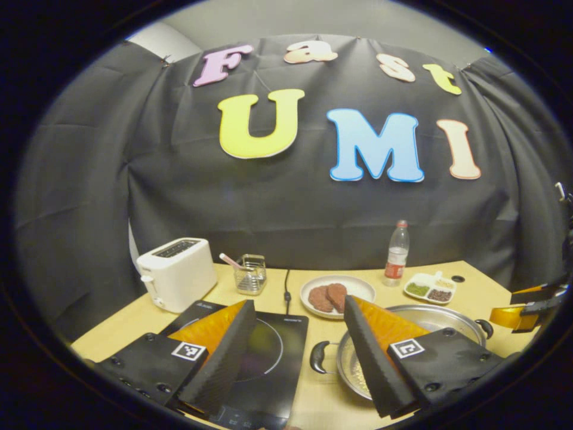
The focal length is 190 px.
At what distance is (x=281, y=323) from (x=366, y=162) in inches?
24.43

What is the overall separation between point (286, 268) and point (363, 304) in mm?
616

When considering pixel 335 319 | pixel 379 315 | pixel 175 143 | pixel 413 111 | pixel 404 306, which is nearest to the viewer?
pixel 379 315

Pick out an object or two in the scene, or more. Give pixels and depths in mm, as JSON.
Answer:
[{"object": "pot", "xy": [438, 319], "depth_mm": 252}, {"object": "cooktop", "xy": [265, 358], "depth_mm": 234}]

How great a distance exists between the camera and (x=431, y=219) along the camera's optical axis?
58.8 centimetres

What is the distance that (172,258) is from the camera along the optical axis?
420mm

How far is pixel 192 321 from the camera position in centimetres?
31.9

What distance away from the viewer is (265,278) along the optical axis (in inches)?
23.98

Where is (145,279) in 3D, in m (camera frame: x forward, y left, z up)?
(0.370, 0.371, -0.188)

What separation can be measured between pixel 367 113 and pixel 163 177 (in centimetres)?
90.3

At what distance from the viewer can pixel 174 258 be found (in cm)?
42.4

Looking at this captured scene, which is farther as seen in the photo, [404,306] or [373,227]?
[373,227]

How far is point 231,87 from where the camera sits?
24.58 inches

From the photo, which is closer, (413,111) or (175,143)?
(413,111)

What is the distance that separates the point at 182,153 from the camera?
26.91 inches

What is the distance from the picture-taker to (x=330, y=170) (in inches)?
25.16

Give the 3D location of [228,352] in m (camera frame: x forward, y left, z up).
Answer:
(0.073, 0.032, -0.083)

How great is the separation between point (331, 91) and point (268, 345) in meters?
0.909
